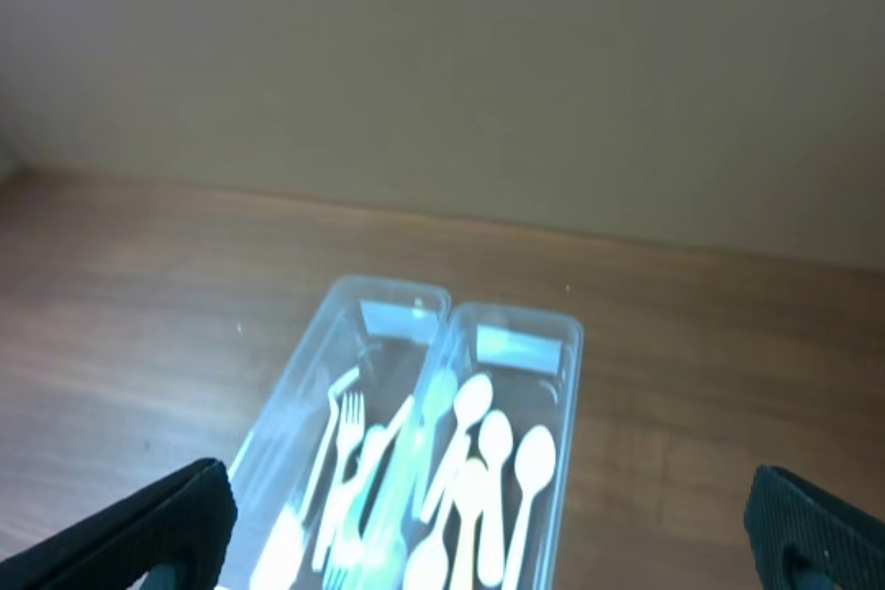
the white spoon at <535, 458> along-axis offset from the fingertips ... 33.2 centimeters
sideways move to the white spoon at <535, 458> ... 4.3 centimeters to the right
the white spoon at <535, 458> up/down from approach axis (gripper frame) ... 28.9 centimeters down
